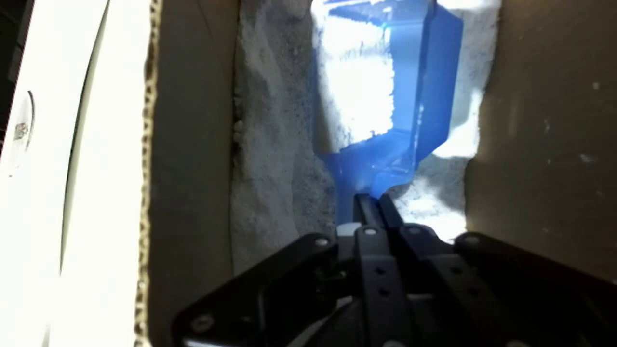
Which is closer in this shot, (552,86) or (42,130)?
(552,86)

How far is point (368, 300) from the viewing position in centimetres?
8.6

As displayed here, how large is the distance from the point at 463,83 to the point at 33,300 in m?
0.400

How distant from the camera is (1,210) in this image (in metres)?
0.344

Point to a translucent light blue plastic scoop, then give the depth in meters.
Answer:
(407, 101), 0.156 meters

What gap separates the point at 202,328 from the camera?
0.273 ft

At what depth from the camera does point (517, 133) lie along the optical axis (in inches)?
7.83

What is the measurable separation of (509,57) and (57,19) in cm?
43.1

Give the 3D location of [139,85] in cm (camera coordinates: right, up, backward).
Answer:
(-16.1, 8.5, -33.2)

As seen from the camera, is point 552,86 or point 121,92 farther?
point 121,92

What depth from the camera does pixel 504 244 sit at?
0.394 feet

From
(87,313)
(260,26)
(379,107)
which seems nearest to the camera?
(379,107)

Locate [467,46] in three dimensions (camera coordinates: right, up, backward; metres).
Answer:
(0.100, 0.083, -0.226)

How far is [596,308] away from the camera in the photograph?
0.091 m

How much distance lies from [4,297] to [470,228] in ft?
1.349

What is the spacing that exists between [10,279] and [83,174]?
120 millimetres

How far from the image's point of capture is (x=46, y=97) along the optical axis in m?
0.356

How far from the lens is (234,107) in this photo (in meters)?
0.207
